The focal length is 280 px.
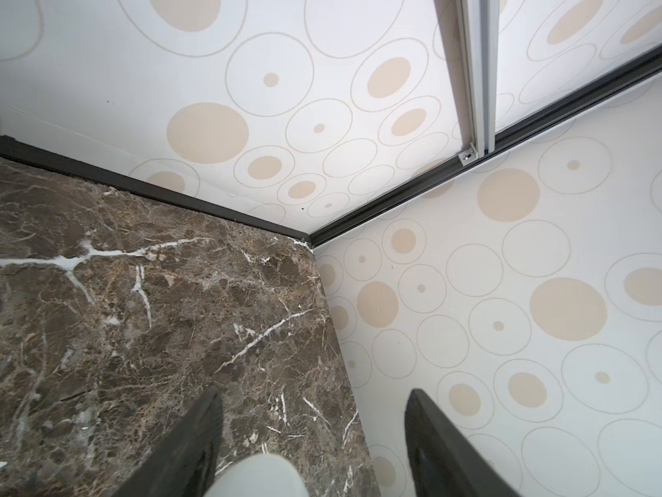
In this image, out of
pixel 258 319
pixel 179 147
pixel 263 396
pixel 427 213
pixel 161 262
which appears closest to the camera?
pixel 161 262

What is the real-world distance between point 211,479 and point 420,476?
0.209 ft

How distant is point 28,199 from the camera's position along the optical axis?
0.24 meters

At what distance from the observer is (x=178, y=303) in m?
0.34

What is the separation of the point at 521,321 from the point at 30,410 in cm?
70.0

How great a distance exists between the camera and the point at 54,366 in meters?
0.22

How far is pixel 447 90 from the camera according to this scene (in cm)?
42.8

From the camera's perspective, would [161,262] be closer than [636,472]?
Yes

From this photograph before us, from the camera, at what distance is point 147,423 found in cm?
26.3

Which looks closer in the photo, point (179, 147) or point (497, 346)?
point (179, 147)

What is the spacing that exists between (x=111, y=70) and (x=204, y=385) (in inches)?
12.98

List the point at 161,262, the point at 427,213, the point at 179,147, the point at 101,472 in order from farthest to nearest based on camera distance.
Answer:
1. the point at 427,213
2. the point at 179,147
3. the point at 161,262
4. the point at 101,472

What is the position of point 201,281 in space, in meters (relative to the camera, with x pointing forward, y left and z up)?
(0.379, 0.183, -0.043)

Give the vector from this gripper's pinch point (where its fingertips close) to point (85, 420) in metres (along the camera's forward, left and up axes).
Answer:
(0.130, 0.204, -0.087)

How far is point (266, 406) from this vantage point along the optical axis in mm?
399

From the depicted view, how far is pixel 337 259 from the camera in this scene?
2.480ft

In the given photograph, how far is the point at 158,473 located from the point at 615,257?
2.282ft

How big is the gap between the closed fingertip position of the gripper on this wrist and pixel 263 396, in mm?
354

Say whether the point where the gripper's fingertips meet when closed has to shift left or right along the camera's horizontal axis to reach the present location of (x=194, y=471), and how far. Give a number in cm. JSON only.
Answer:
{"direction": "left", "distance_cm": 3.0}

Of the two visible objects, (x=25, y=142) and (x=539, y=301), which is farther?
(x=539, y=301)

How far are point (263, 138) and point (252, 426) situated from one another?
375mm

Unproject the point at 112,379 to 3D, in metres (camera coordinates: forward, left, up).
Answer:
(0.251, 0.209, -0.117)

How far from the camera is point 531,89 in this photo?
492mm

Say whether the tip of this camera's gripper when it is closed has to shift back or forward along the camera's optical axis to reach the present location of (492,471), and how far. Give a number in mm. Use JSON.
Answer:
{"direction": "back", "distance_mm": 29}

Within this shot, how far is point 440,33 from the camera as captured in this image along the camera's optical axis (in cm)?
33.6

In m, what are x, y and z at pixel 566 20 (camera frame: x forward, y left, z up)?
(0.380, -0.303, 0.275)

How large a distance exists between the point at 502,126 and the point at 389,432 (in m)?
0.66
